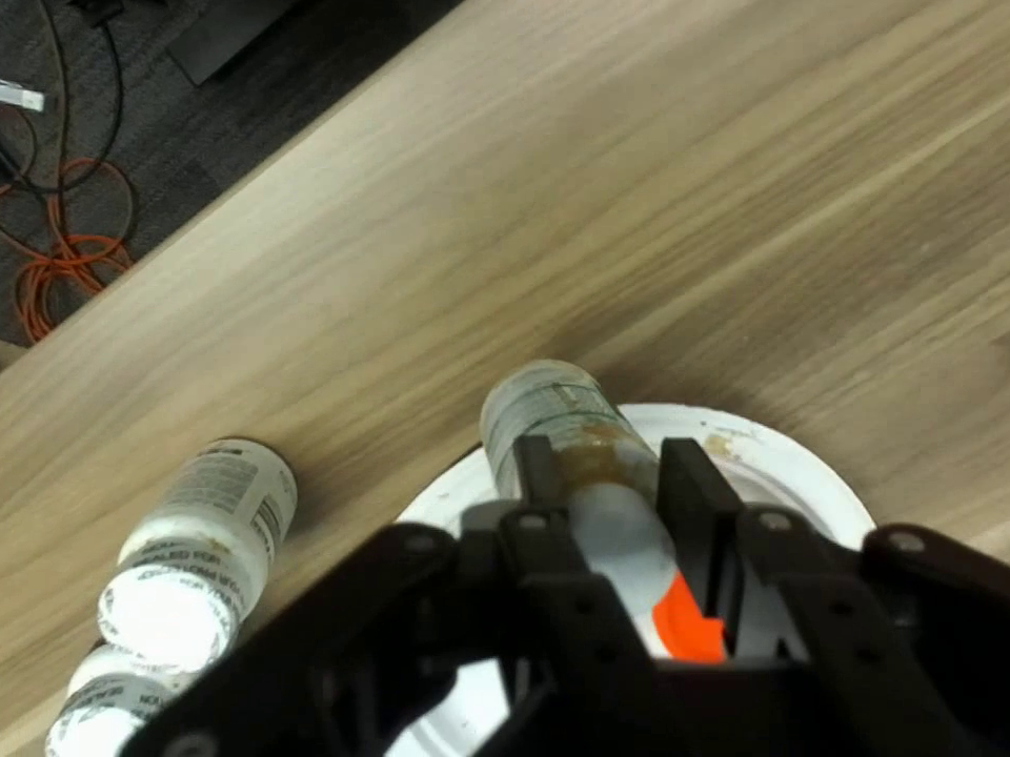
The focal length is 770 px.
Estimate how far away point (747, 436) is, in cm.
27.8
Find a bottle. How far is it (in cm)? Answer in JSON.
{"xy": [197, 553], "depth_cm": 23.3}
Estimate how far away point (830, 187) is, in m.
0.267
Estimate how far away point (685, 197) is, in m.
0.268
